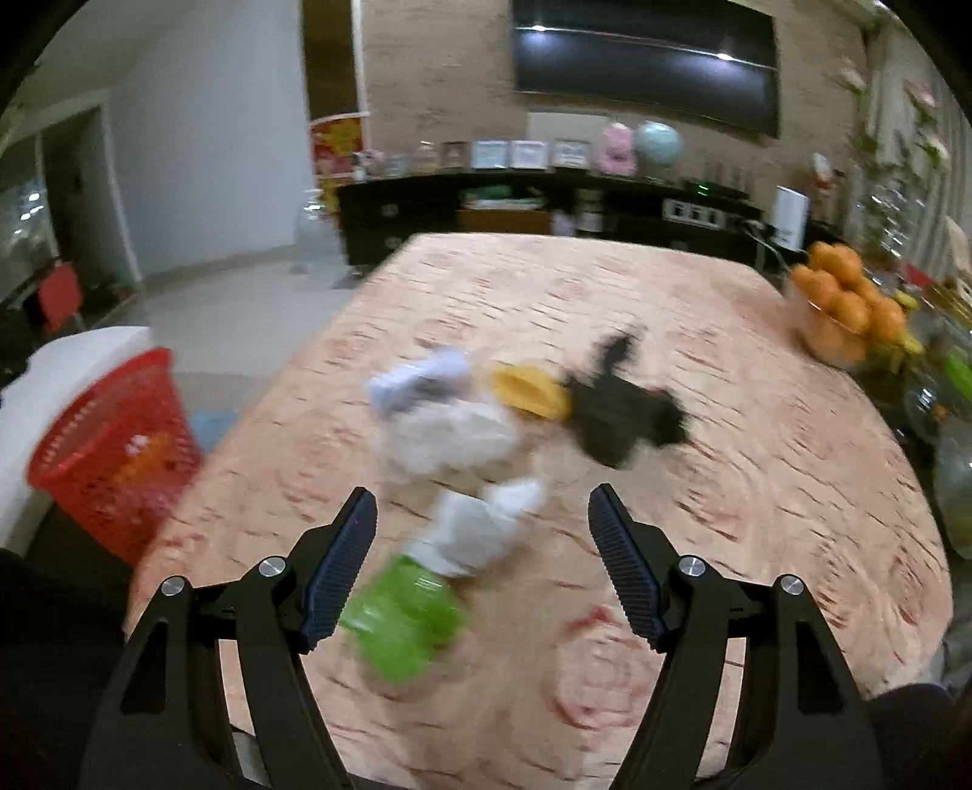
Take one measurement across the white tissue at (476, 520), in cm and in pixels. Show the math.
Actual size ≈ 4.6 cm
Edges: (439, 496), (514, 545)
Size in the image = √((514 − 439)² + (545 − 496)²) = 90 px
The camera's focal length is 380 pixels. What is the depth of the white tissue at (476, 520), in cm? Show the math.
Distance = focal length × actual size / size in the image = 380 × 4.6 / 90 = 19.4 cm
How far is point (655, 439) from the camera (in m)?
0.240
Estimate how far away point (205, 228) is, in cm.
191.3
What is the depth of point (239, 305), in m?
1.522
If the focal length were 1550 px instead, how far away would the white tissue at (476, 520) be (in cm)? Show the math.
Distance = focal length × actual size / size in the image = 1550 × 4.6 / 90 = 79.2 cm
